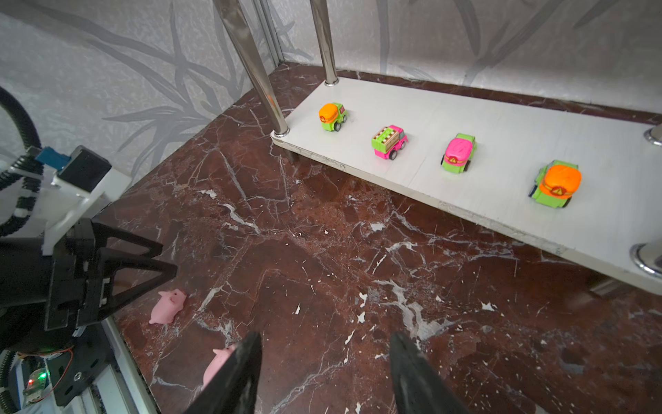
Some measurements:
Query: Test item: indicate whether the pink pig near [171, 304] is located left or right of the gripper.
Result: left
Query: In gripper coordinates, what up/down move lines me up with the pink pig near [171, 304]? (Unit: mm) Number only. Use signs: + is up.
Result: -172
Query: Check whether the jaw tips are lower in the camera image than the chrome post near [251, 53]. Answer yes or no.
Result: yes
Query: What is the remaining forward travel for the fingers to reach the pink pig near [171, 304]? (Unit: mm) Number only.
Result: 177
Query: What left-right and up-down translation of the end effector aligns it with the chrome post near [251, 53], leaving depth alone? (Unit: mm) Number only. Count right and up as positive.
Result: [-95, +122]
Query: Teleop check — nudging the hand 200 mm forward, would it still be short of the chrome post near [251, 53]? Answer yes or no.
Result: yes
